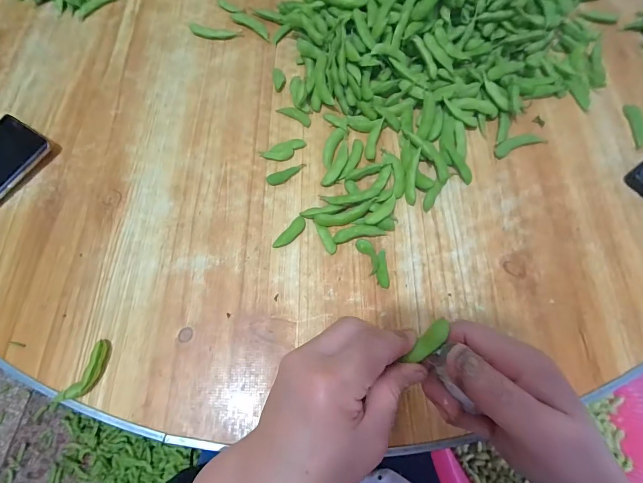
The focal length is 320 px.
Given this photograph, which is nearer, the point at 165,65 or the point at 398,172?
the point at 398,172

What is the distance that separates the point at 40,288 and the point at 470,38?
52.0 centimetres

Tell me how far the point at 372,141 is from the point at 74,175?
0.32m

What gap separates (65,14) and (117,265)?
37.7 cm

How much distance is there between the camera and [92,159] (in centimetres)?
33.4

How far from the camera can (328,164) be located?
337 mm

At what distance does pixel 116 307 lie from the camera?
283 millimetres

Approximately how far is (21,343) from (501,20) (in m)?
0.58

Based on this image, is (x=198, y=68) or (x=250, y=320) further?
(x=198, y=68)

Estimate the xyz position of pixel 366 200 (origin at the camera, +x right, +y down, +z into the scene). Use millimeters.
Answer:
(42, -39, 309)

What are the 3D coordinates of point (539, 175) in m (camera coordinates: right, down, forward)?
(0.218, -0.066, 0.335)

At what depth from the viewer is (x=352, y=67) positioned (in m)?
0.35

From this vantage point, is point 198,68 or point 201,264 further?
point 198,68

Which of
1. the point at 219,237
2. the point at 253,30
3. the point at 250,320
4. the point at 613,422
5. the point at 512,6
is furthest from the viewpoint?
the point at 613,422

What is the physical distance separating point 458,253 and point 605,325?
0.13 m

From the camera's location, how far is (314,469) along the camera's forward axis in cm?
14.9

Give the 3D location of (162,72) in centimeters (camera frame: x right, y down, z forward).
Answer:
(-19.5, -20.6, 38.3)

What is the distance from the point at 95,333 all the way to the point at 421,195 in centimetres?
32.9

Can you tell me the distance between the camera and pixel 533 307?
285mm

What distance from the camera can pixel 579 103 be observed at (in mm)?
367

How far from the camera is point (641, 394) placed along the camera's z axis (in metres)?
0.49

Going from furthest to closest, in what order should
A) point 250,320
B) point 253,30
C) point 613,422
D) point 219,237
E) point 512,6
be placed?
1. point 613,422
2. point 253,30
3. point 512,6
4. point 219,237
5. point 250,320

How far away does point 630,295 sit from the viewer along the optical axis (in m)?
0.29
